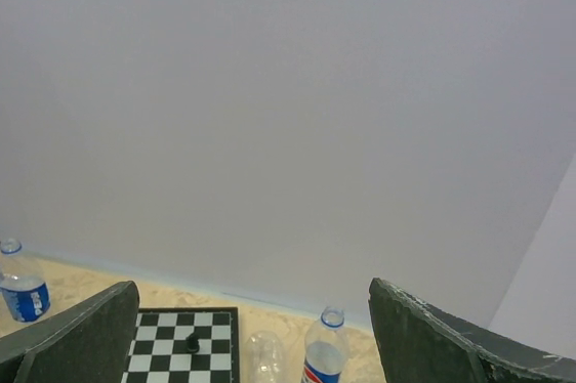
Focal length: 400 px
The forward distance from the fingertips along the gripper's pointing direction to the bottle at (326, 341) is 16 centimeters.
Lining my fingers up with the bottle at (326, 341) takes a sideways move of 10 centimeters to the right.
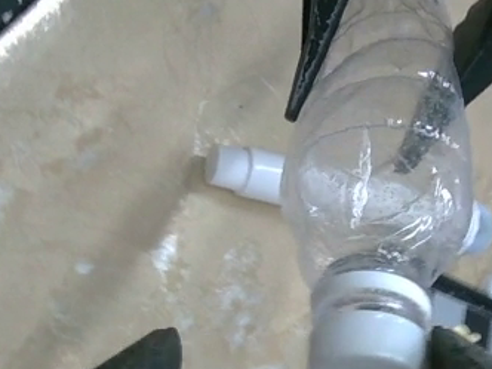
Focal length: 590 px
The forward distance from the fingertips along the gripper's pointing direction to the white cap at (246, 171) is 19 centimeters.
Lining my fingers up with the bottle at (378, 211) takes a sideways move of 2 centimeters to the right.
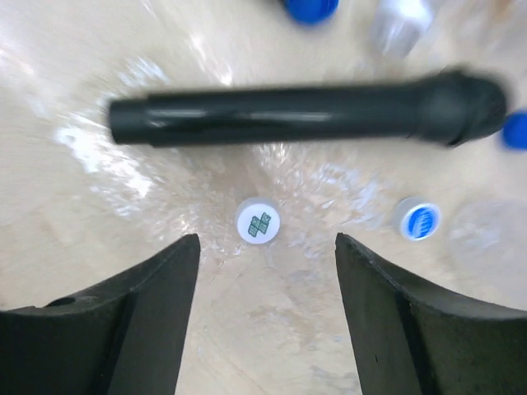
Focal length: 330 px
The forward distance from the fingertips along the gripper's pointing direction to the white cap at (257, 214) is 5 centimeters.
Lining my fingers up with the bottle at (401, 20) takes a sideways move of 7 centimeters to the right.
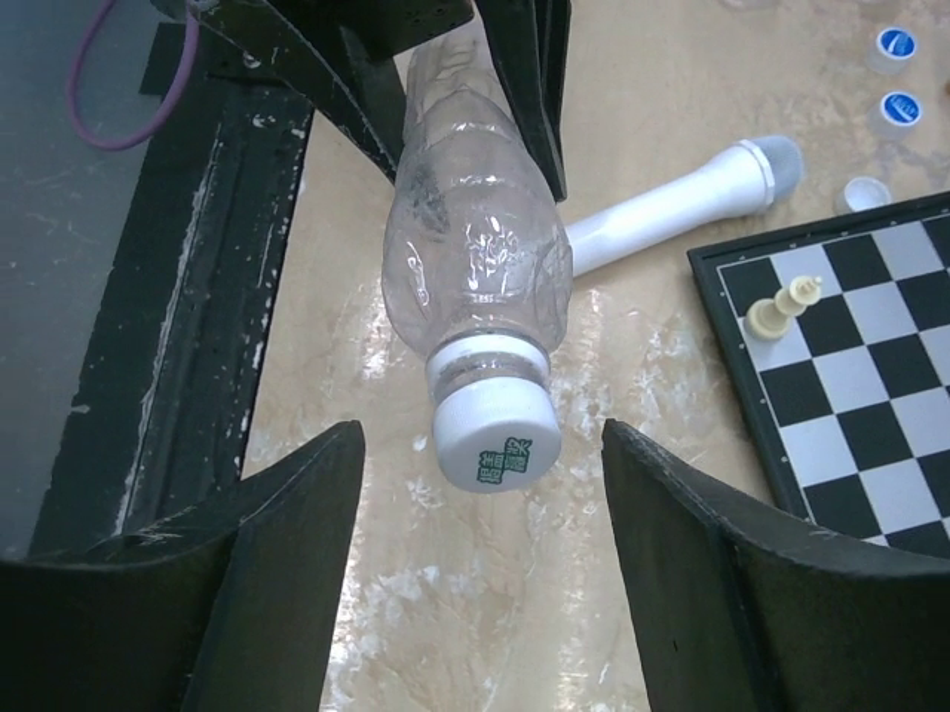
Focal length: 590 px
The forward distance from the fingertips along the gripper's pointing direction to the chessboard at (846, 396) is 13 centimeters.
Lining my fingers up with the white microphone takes a sideways move of 17 centimeters to the right.
